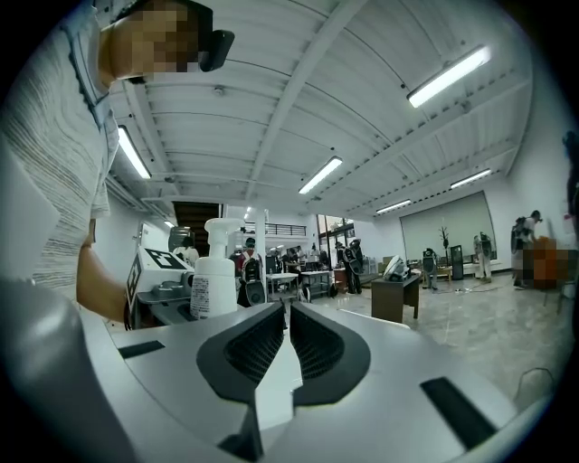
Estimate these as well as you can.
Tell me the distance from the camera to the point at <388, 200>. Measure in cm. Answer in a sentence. Measured from the camera, the point at <388, 200> is 362 cm away.
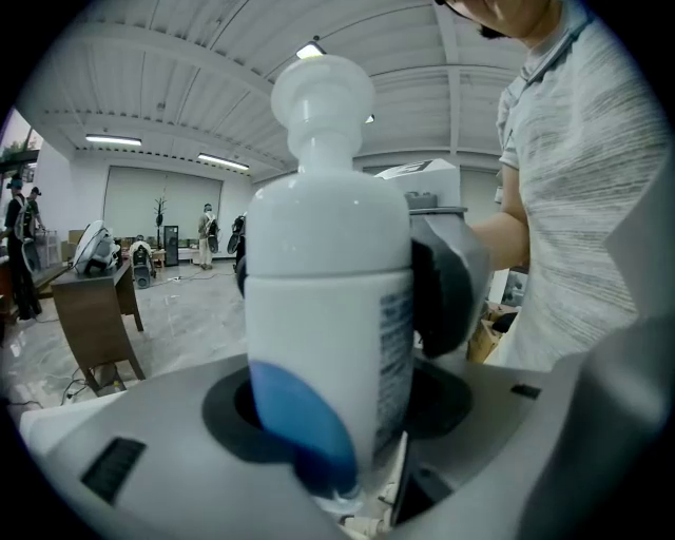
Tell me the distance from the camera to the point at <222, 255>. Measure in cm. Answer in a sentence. Measured from the camera, the point at <222, 255> is 452 cm away.
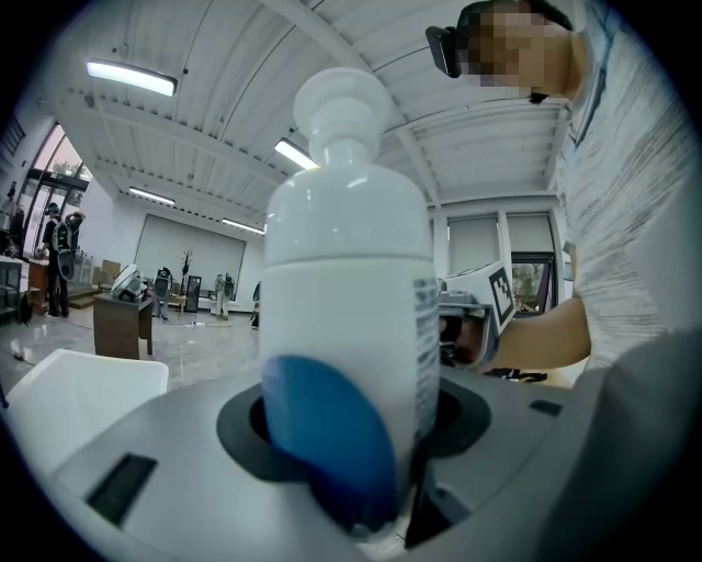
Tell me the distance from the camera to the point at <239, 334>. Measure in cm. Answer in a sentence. Measured from the camera, the point at <239, 334> is 305 cm away.
